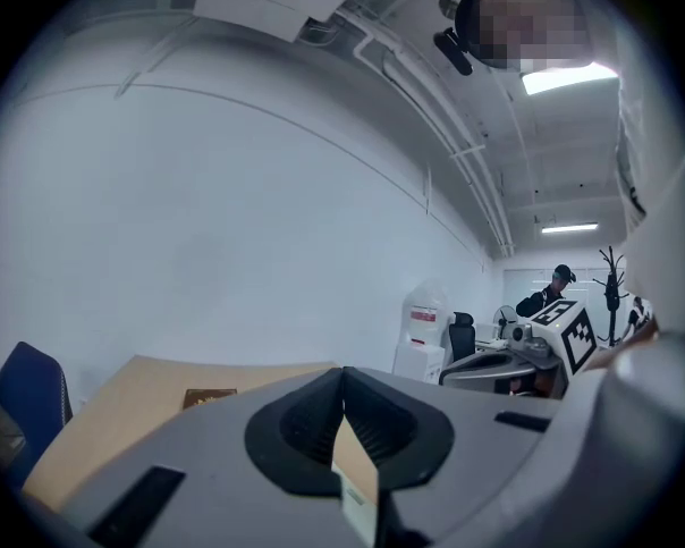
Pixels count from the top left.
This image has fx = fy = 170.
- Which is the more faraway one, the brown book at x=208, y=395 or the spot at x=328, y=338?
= spot at x=328, y=338
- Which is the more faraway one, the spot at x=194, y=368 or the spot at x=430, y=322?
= spot at x=430, y=322
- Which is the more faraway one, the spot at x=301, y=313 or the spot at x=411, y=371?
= spot at x=411, y=371
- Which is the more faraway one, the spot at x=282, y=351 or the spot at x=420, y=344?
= spot at x=420, y=344
